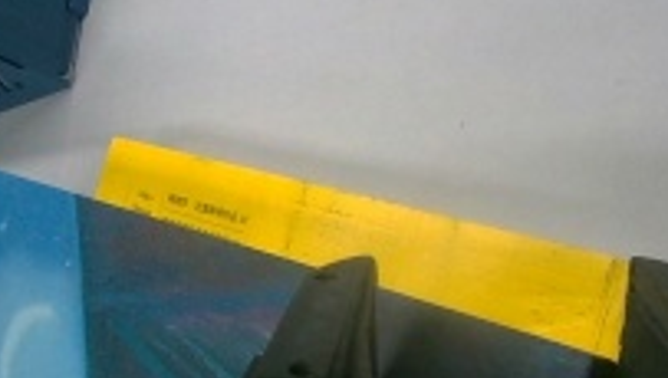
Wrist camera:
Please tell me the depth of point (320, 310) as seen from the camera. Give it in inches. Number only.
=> 3.3
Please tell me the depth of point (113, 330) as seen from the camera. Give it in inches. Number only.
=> 5.8
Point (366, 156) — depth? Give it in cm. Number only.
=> 16.7
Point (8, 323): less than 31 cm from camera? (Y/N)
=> Y
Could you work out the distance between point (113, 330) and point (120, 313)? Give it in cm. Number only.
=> 0.4
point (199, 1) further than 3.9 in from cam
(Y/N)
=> Y
